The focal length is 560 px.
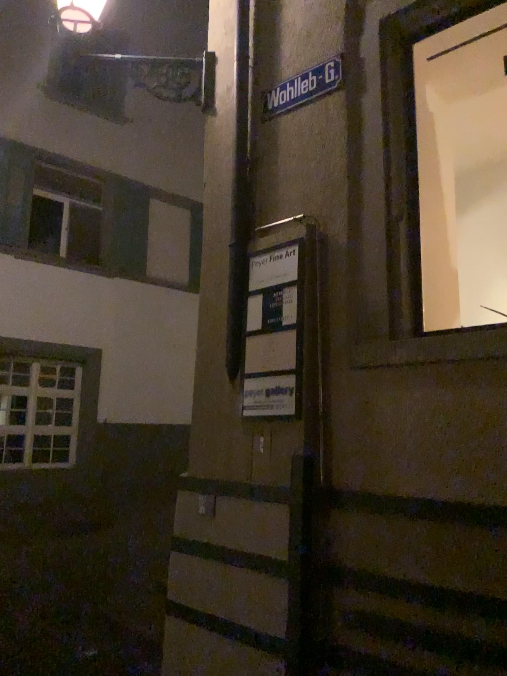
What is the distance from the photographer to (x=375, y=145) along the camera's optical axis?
3.02 meters

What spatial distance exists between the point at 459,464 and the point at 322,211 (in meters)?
1.51

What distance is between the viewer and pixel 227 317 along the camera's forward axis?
11.4ft

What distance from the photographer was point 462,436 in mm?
2463

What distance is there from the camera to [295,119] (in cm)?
338

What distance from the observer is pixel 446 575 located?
2.40 metres

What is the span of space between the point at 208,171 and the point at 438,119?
1636 mm

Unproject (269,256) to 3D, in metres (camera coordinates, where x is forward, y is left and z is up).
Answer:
(3.25, -0.10, 0.43)

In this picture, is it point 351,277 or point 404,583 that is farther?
point 351,277

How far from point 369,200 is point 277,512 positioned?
5.53 feet

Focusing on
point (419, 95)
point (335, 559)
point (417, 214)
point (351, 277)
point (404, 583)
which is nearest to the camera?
point (404, 583)

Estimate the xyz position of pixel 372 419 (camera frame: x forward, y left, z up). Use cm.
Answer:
(275, -58, -43)

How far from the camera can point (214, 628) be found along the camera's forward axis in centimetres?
301

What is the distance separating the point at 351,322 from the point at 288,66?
1.71 m

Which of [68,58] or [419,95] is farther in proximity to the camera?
[68,58]

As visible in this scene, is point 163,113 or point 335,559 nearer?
point 335,559

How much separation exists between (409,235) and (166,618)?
260 cm

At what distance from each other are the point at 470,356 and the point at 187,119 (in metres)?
2.56

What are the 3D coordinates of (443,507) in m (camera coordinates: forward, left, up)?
(2.43, -0.82, -0.76)

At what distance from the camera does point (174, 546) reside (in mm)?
3400

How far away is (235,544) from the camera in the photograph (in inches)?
119

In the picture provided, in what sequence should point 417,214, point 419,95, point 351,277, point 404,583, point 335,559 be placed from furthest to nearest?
point 419,95 > point 417,214 > point 351,277 > point 335,559 > point 404,583

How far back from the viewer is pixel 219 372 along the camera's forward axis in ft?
11.1
